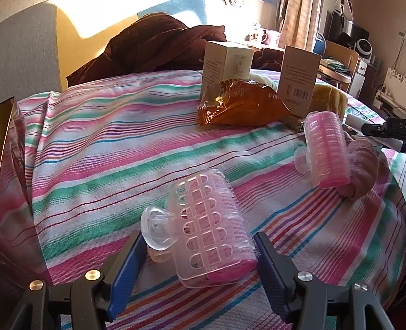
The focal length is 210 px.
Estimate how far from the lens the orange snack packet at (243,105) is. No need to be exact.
23cm
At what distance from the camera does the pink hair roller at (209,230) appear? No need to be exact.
10cm
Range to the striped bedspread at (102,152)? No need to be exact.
18cm
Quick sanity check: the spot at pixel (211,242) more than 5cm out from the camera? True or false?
true
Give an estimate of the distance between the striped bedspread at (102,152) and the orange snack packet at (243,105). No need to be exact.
16cm
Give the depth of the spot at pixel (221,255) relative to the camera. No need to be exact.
9cm
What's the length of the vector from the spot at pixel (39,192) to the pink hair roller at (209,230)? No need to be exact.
14cm
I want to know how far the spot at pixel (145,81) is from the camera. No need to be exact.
36cm
